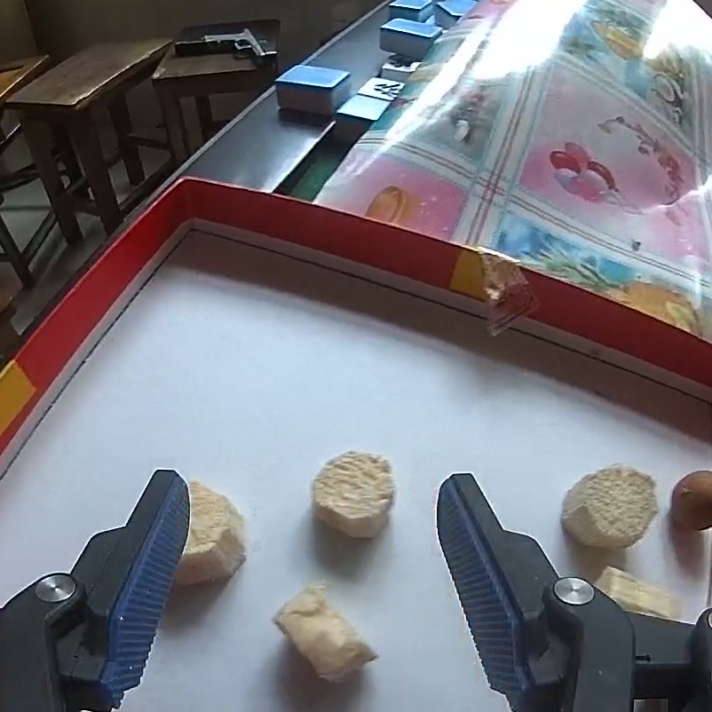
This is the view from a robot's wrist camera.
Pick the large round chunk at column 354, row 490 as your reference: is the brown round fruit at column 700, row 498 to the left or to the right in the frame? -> right
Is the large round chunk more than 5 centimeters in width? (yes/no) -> no
